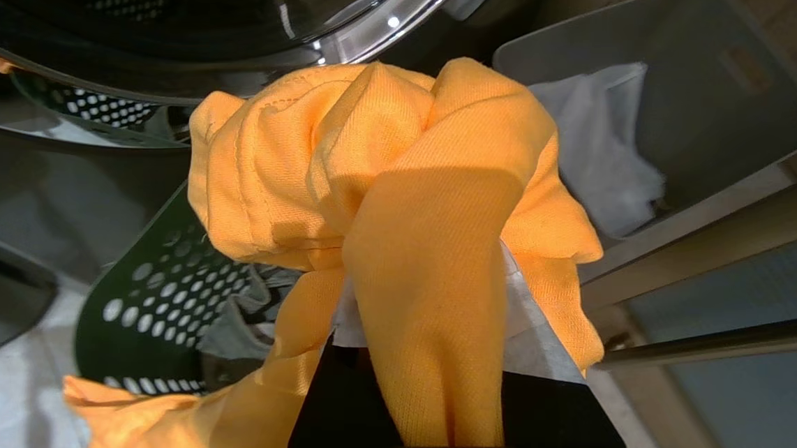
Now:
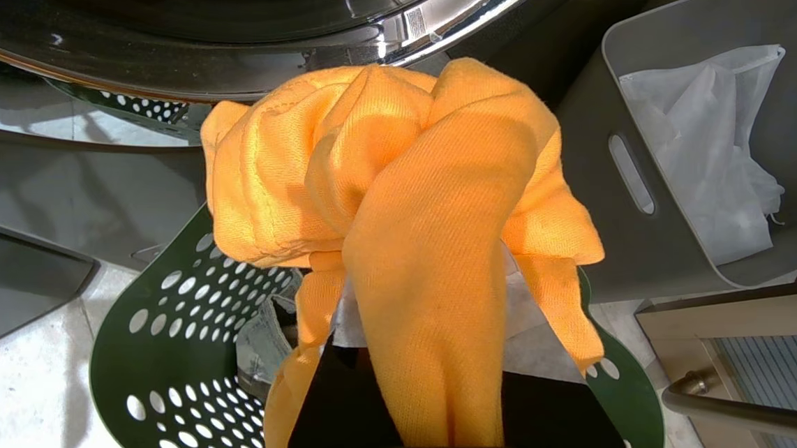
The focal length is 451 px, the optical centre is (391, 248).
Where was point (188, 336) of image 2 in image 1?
[155, 335]
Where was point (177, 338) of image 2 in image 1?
[146, 335]
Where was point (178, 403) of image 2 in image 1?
[150, 392]
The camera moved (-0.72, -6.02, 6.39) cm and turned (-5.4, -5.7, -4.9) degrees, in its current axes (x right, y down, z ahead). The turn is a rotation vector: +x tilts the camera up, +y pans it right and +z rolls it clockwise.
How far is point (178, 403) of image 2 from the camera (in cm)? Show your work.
In image 1: (150, 392)
Lens distortion: small
With the camera's turn undone = (150, 392) rotated by (5.4, 5.7, 4.9) degrees = (201, 323)
Disparity in y = 323 - 403 = -80 px
Pixels from centre = 323 - 248 = 75 px
Depth = (focal length * move down - pixels from centre * move ahead) / disparity = (451 * (-6.02) - 75 * 6.39) / (-80) = (-2715.02 - 479.25) / (-80) = -3194.27 / (-80) = 39.9 cm
